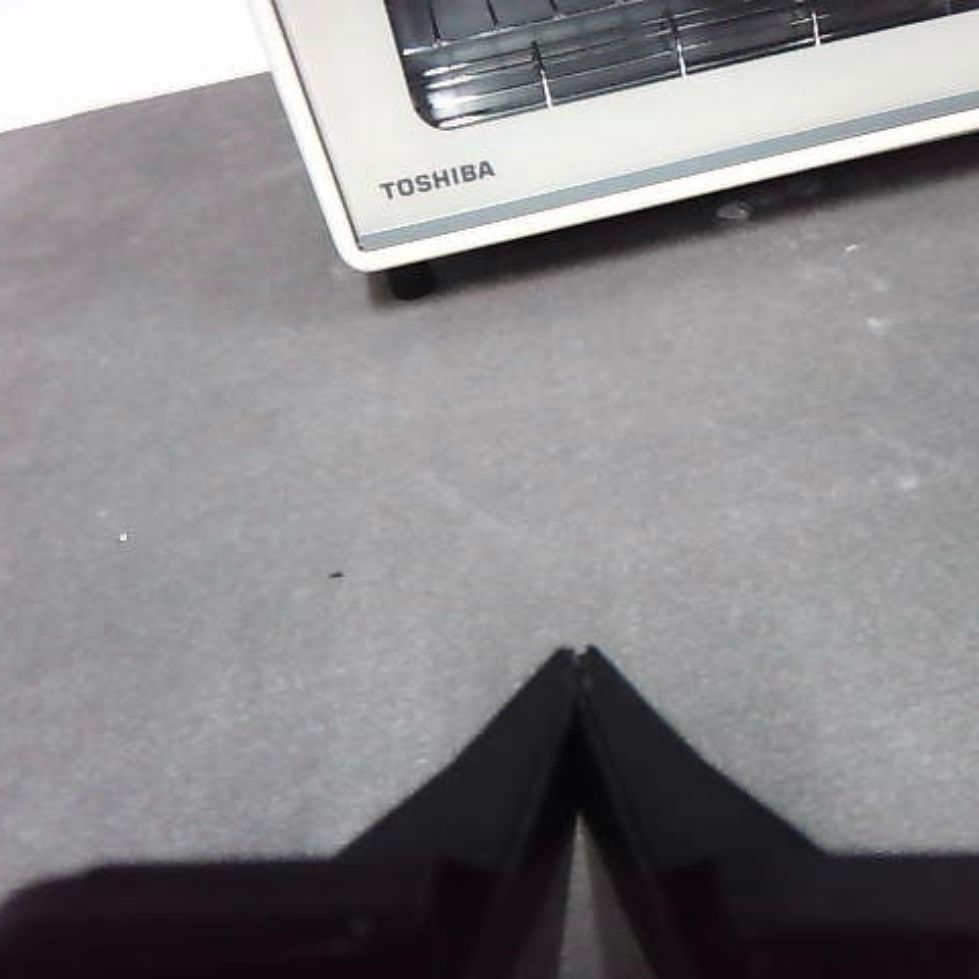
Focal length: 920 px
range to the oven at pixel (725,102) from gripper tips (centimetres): 28.7
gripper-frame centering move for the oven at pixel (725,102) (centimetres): right 5.4 / up 8.5
